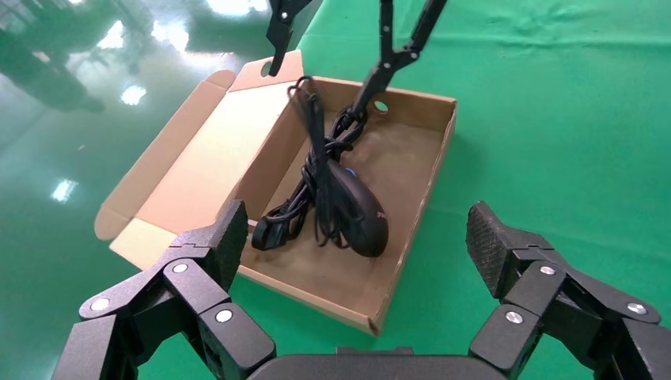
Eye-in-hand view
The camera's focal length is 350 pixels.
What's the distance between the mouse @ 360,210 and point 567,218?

19.9cm

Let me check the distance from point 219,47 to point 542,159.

51.7cm

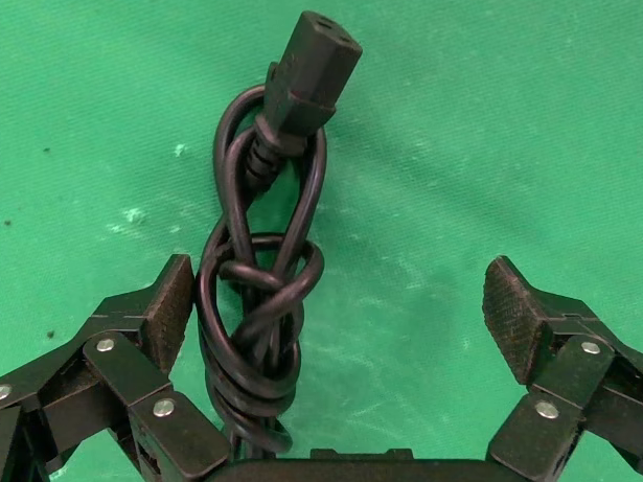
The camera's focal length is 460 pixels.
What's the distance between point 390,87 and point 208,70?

6.8cm

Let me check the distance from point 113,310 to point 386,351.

11.9cm

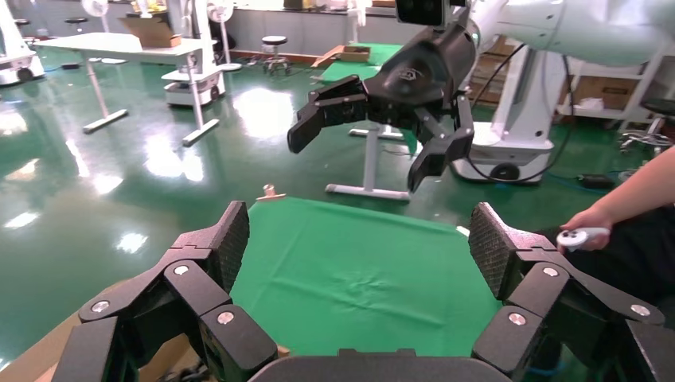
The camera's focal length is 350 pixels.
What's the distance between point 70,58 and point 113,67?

91.6cm

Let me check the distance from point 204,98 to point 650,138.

411.7cm

